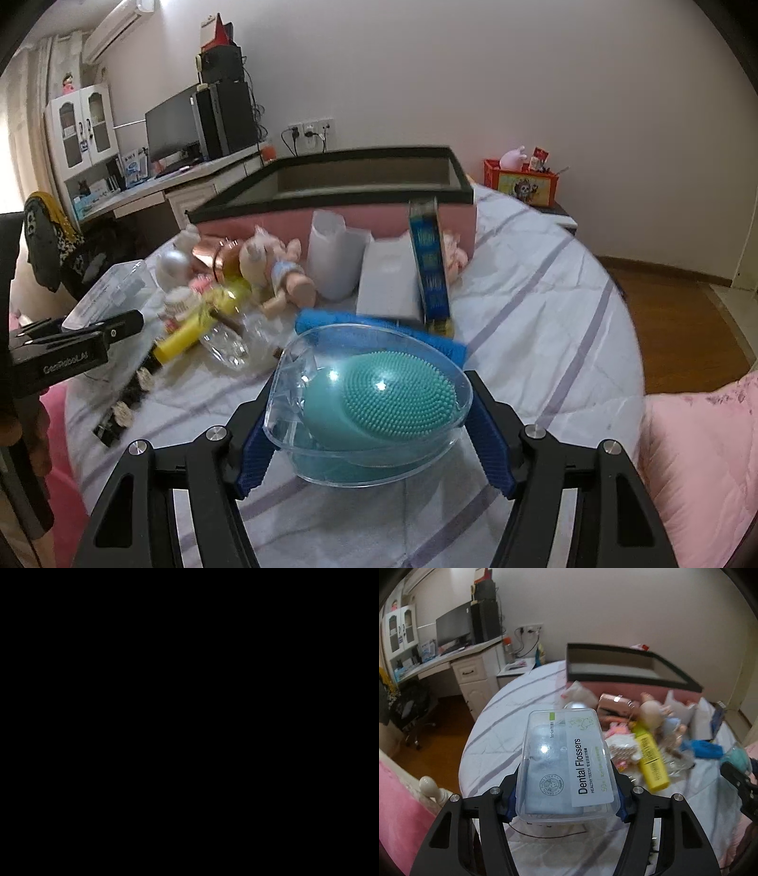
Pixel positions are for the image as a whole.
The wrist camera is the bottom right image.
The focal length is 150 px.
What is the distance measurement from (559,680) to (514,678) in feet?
2.991

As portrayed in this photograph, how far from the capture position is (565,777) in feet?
0.277

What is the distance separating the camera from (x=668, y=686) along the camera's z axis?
0.191m

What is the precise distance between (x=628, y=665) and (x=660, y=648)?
1359 millimetres

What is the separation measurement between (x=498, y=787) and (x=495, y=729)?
0.128 metres

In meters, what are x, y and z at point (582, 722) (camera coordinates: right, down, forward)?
(0.014, -0.001, 0.117)

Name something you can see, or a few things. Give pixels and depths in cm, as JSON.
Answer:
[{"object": "yellow tube", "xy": [651, 759], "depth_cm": 12.8}]

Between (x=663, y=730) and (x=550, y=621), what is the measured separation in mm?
1354

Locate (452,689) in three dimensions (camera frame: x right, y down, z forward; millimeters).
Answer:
(-1576, -487, 1567)

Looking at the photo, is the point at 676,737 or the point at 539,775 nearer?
the point at 539,775

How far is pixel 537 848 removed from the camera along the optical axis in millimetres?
84

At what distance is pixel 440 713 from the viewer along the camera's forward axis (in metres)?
1.433

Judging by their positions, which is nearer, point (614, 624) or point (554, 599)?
point (554, 599)

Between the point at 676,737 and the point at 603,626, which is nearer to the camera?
the point at 676,737

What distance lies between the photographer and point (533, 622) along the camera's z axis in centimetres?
109.7

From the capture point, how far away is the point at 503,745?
0.167m

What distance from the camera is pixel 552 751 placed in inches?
3.92

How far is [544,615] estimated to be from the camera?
105.6 centimetres
